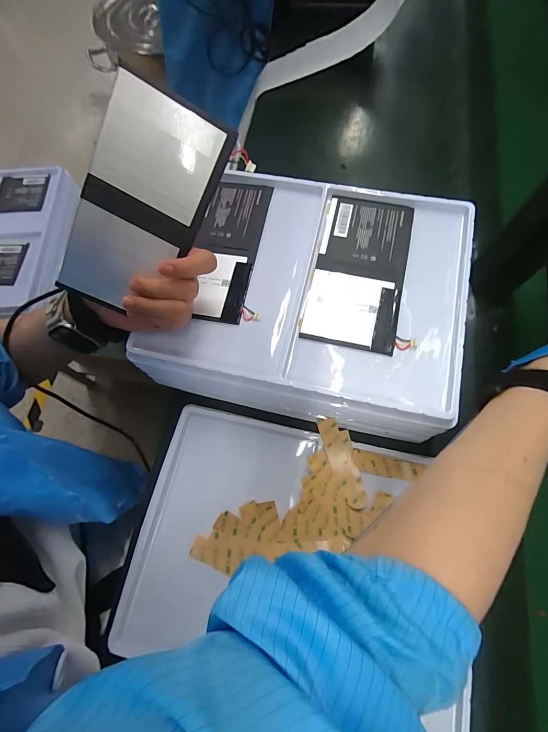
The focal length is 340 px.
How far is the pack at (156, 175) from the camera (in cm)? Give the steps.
Opposite edges: (179, 99), (95, 302)
True size ≈ 18.1 cm
Size in the image = √((179 − 95)² + (302 − 99)²) = 220 px
Distance from the camera = focal length × true size ÷ size in the image = 340 × 18.1 ÷ 220 = 28.0 cm
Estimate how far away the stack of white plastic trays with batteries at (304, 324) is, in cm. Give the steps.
Opposite edges: (130, 337), (461, 383)
True size ≈ 37.5 cm
Size in the image = √((461 − 130)² + (383 − 337)²) = 334 px
Distance from the camera = focal length × true size ÷ size in the image = 340 × 37.5 ÷ 334 = 38.2 cm
